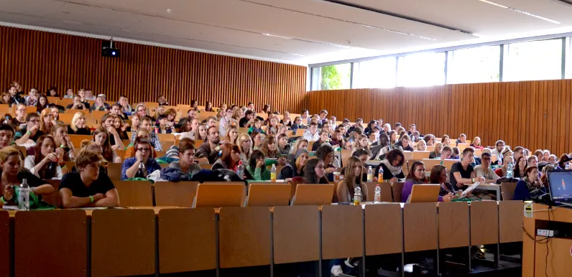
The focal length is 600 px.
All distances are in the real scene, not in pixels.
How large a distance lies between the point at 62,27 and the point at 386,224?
12.0 metres

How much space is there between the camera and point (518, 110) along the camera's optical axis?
14942 mm

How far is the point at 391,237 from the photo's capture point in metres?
5.57

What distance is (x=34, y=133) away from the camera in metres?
7.39

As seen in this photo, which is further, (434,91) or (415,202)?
(434,91)

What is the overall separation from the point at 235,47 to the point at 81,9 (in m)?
5.46

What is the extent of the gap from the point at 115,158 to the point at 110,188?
7.75ft

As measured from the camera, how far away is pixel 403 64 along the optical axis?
17474 millimetres

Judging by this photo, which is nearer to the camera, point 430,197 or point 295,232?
point 295,232

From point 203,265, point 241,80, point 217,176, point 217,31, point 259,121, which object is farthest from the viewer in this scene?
point 241,80

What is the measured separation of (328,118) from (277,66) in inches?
100

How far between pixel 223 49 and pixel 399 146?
7826 mm

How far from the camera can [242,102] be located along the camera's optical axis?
18798 millimetres

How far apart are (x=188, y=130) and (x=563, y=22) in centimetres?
807

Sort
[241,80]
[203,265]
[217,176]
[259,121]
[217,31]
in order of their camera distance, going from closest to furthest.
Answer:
[203,265], [217,176], [259,121], [217,31], [241,80]

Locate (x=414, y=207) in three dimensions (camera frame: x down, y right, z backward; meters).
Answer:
(0.66, 1.23, -5.76)

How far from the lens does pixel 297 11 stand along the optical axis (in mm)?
12077

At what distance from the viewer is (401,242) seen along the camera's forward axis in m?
5.64

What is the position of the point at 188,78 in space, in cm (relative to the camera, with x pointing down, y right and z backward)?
(-176, -285, -1776)

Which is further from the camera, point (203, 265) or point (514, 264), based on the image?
point (514, 264)

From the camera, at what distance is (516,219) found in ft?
21.8

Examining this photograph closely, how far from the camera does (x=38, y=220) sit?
3.81m

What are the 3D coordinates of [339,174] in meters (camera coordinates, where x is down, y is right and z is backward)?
(0.47, 0.69, -7.76)
